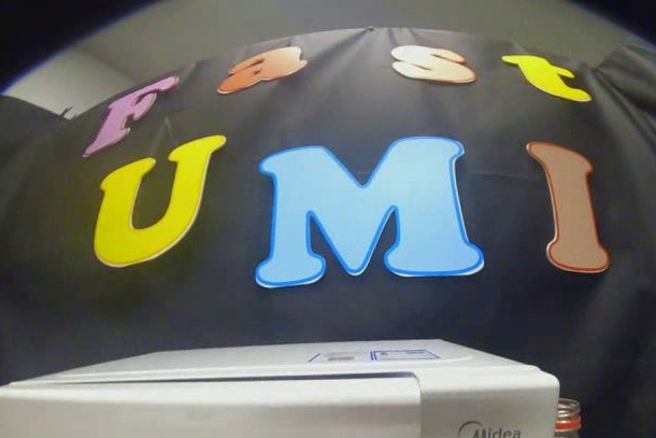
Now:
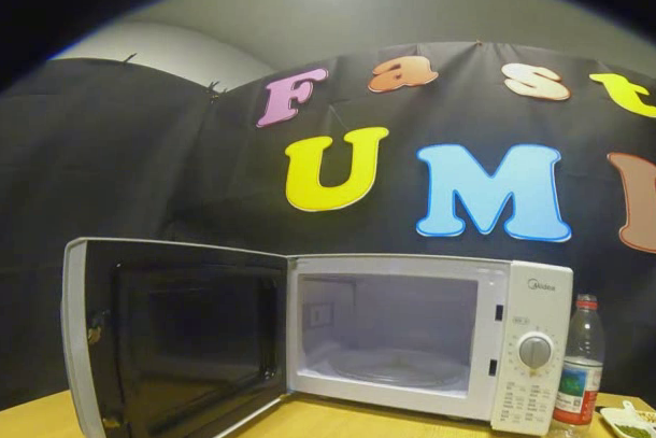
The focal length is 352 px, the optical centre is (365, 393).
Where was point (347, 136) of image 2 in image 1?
[174, 153]
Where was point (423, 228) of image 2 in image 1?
[264, 276]
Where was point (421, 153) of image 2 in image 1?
[265, 164]
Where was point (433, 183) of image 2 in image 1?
[280, 205]
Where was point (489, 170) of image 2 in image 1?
[361, 177]
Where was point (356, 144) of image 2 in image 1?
[182, 163]
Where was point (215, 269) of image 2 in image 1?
out of view
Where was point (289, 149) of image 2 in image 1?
[106, 180]
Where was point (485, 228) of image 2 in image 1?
[356, 266]
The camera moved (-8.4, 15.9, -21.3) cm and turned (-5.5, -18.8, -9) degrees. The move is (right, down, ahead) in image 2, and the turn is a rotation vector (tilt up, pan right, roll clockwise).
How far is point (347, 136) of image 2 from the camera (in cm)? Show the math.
Match in image 1: (174, 153)
Lens distortion: too large to triangulate
Depth by eye ~ 68.8 cm
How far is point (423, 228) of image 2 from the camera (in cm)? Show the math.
Match in image 1: (264, 276)
Lens distortion: too large to triangulate
Depth by eye ~ 69.6 cm
